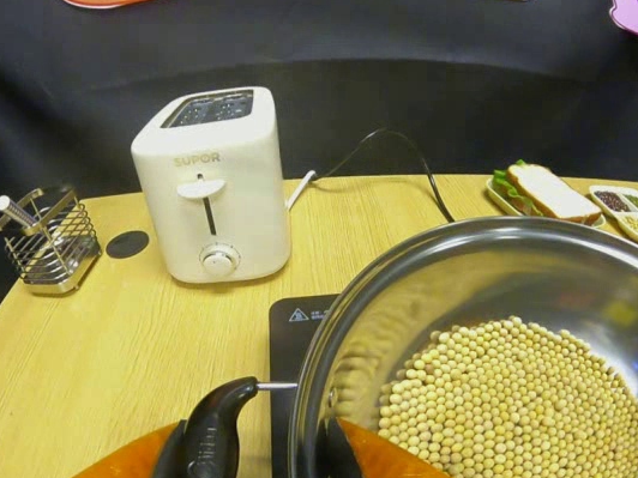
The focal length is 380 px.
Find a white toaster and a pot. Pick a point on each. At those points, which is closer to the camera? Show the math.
White toaster: pixel (206, 145), depth ≈ 26.5 cm
Pot: pixel (479, 271), depth ≈ 19.4 cm
Depths: 19.4 < 26.5
Answer: pot
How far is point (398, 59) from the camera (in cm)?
47.2
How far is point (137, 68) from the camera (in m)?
0.462
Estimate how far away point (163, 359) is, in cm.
28.3
